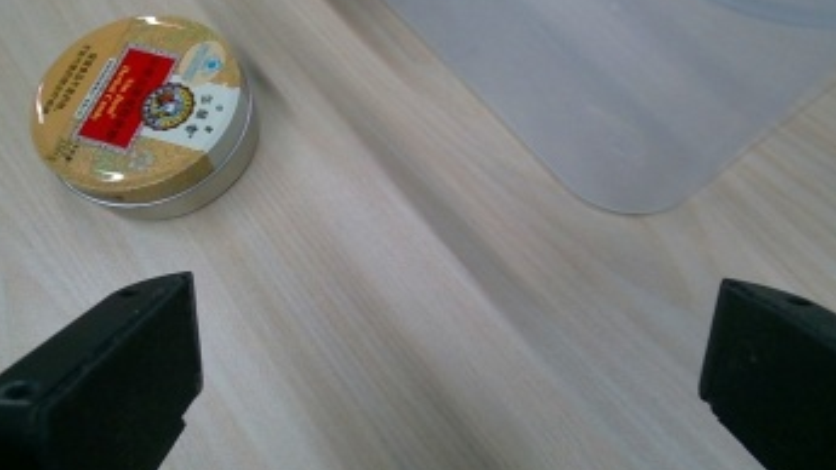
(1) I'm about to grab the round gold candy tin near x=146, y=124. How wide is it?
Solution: It's about 7.1 centimetres across.
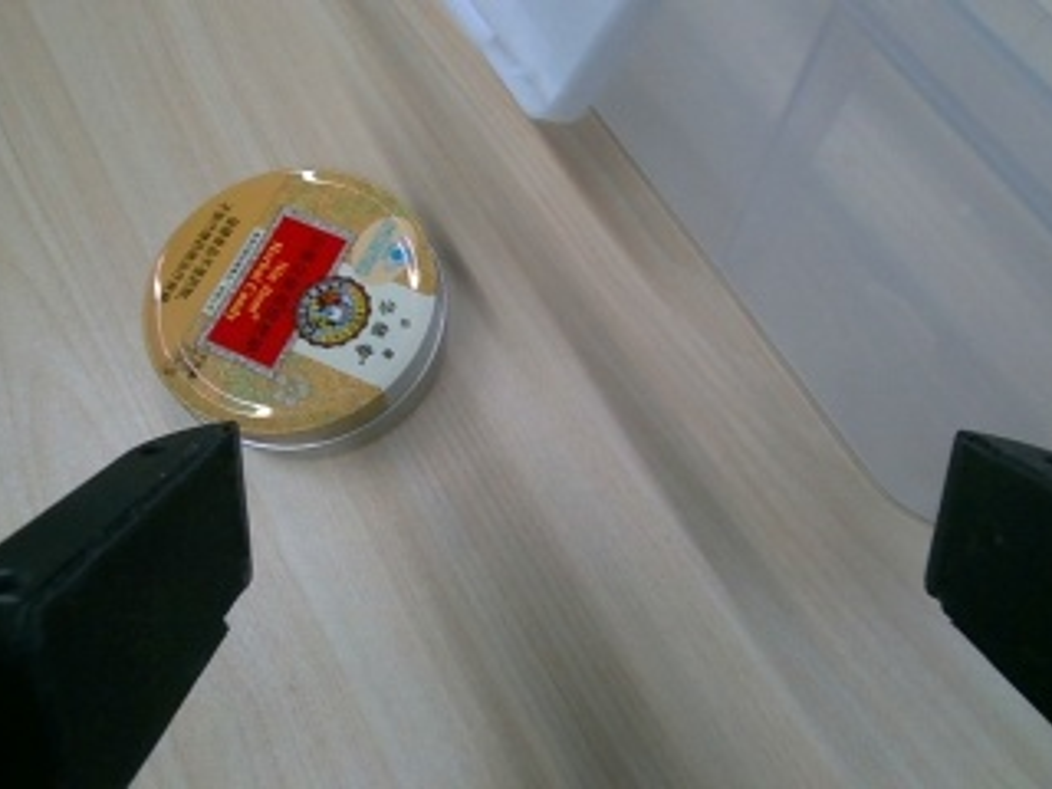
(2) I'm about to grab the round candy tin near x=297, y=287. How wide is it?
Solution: It's about 7.0 centimetres across.
